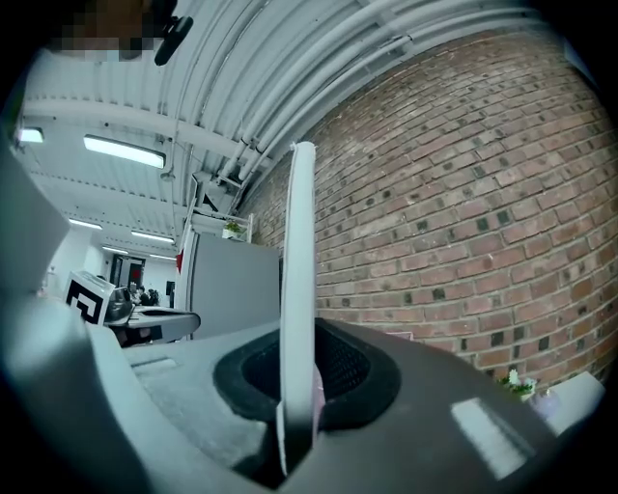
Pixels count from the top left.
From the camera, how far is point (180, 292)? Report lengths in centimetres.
That's 50.6 cm.

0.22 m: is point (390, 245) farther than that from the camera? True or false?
True.

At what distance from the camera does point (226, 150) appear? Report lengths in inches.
About 54.5 in from the camera.

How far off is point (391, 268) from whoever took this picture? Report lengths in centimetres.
Somewhere near 50.1 cm.

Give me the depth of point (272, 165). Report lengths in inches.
Approximately 61.5 in.

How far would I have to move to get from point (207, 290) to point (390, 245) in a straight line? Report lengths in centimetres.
Straight line: 83.0 cm.

